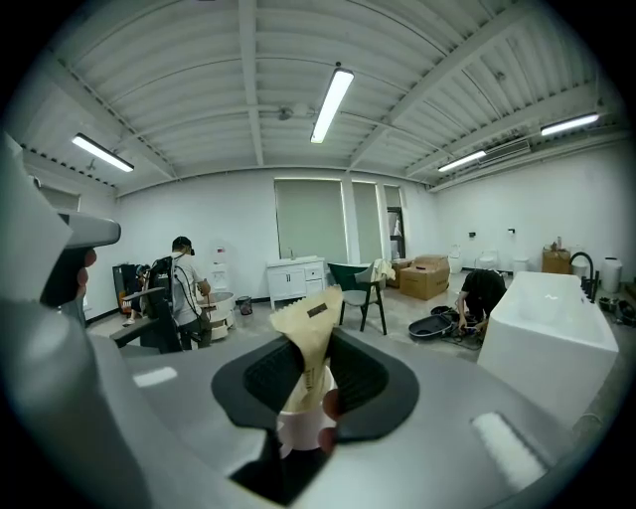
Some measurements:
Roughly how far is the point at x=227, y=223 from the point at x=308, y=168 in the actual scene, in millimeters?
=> 2069
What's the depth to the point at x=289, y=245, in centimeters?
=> 303.4
